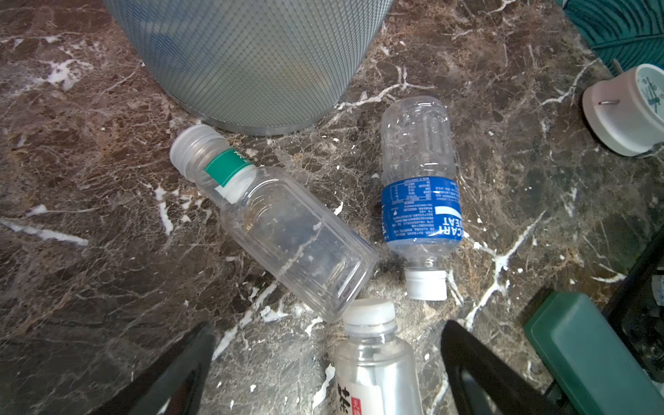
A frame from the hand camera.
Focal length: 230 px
(1) Give the pixel coordinates of the blue-label bottle. (Use "none" if it's out of view.)
Solution: [421, 201]
(2) Depth estimate for the long bottle at [374, 359], please. Answer in centimetres. (Use "none" if it's out of view.)
Solution: 15.2 cm
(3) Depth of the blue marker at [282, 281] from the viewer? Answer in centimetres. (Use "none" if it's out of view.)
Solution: none
